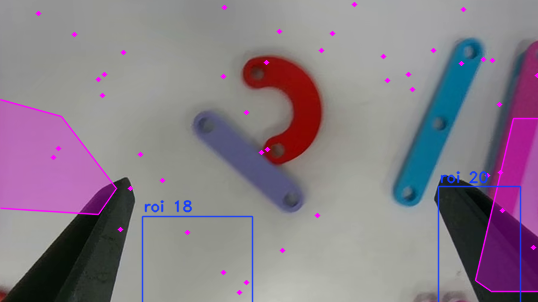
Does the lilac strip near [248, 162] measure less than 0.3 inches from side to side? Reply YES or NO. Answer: NO.
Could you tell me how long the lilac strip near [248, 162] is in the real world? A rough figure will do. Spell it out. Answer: Three inches.
